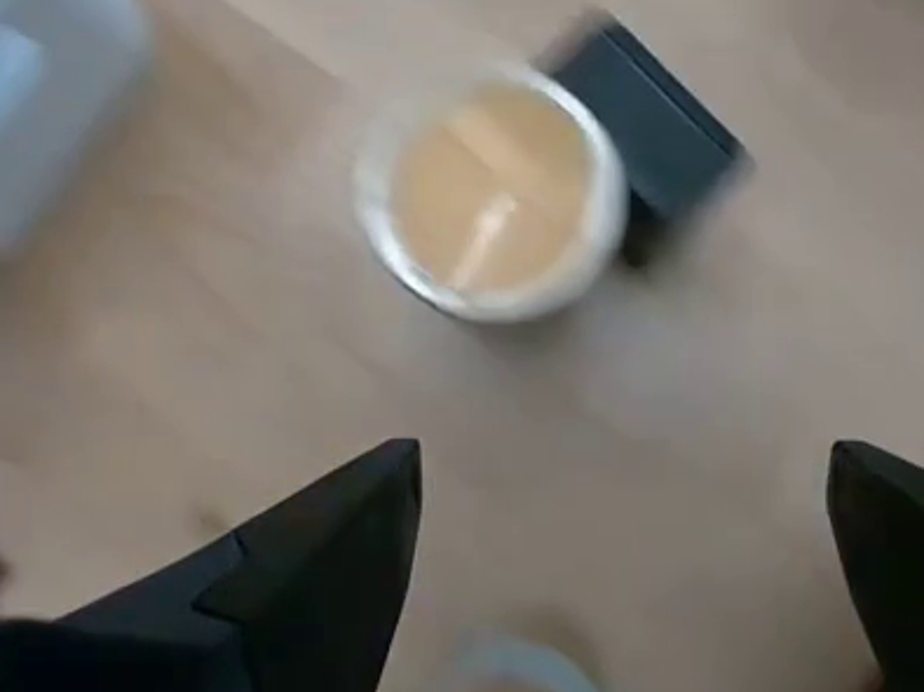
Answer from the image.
**Left or right: where is the dark block near (681, 148) relative to the jaws?**
Right

**In gripper-forward terms, how far away is the dark block near (681, 148) from the tips, in m?**
0.111 meters

**Should the gripper go up or down in the onboard camera view so it's aimed squarely at the dark block near (681, 148)?**
Up

